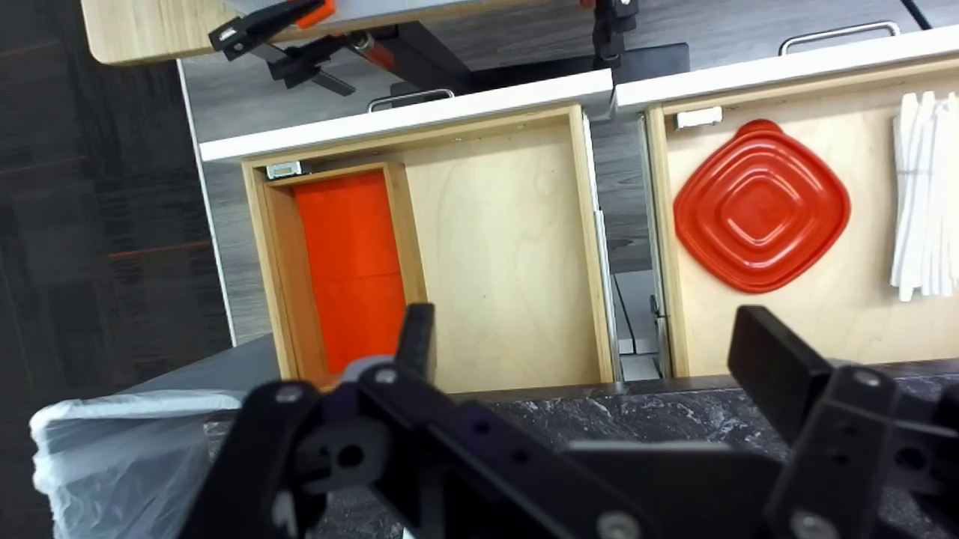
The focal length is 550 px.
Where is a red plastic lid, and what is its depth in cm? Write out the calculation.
Location: (760, 209)
Endpoints: (704, 268), (816, 155)
Apparent size = √((816 − 704)² + (268 − 155)²) = 159 px
Physical size ≈ 16.2 cm
Distance = focal length × physical size ÷ apparent size = 550 × 16.2 ÷ 159 = 56.0 cm
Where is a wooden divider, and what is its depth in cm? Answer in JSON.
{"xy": [406, 231], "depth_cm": 65.0}
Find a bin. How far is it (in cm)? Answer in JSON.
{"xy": [123, 472], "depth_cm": 94.9}
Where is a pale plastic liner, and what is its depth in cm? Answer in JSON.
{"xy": [141, 403], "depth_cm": 81.7}
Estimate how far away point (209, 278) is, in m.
1.59
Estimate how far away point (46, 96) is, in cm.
161.5
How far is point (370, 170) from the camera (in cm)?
62.7
